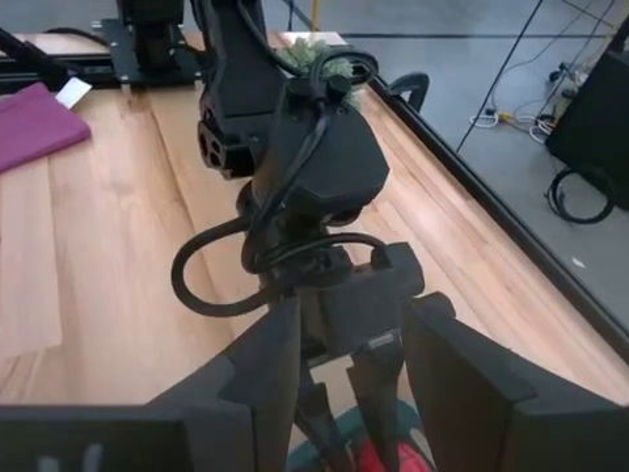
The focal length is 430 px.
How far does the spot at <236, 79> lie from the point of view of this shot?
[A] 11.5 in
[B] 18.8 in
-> [A]
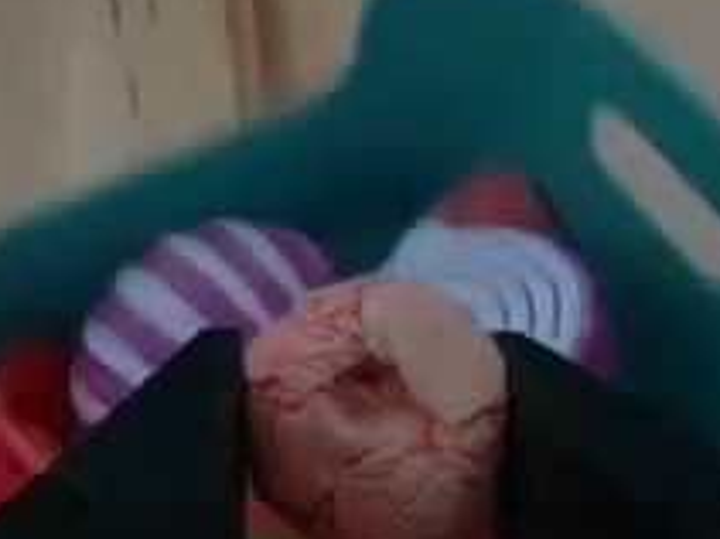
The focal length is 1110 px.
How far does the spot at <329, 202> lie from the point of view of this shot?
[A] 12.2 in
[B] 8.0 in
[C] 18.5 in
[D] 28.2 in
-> [B]
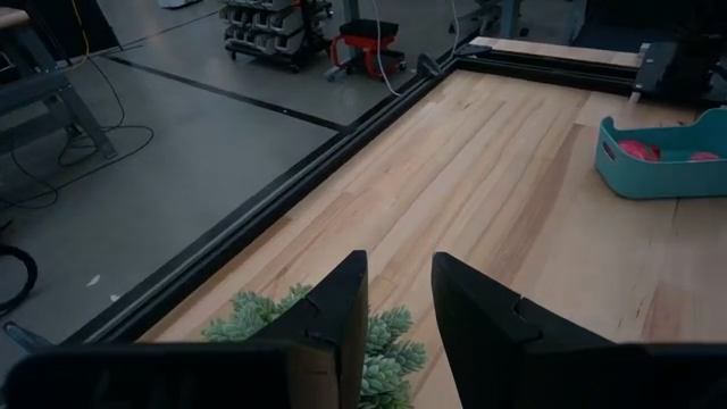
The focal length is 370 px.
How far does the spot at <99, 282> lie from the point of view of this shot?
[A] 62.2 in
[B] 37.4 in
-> [A]
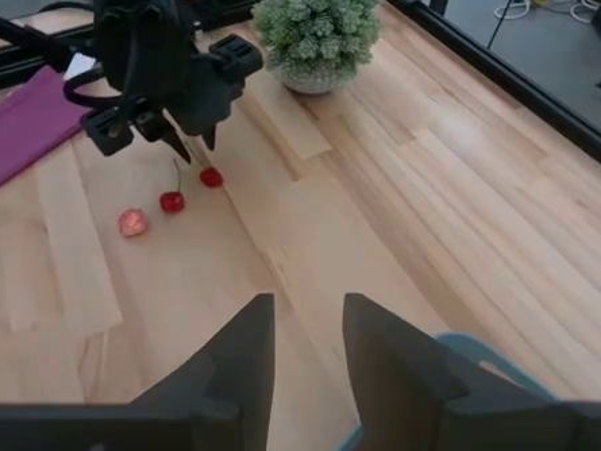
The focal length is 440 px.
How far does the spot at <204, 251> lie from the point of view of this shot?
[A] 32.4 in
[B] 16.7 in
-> [B]
